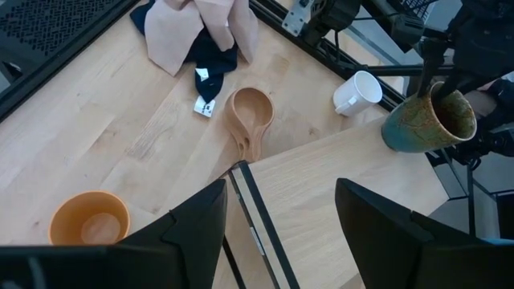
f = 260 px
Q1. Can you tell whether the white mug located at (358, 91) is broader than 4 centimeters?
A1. yes

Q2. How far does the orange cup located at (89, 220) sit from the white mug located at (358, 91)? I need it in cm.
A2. 56.7

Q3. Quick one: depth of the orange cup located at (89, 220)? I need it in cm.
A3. 36.7

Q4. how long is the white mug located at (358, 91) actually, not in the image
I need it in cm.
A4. 11.6

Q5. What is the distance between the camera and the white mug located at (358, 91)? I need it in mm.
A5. 590

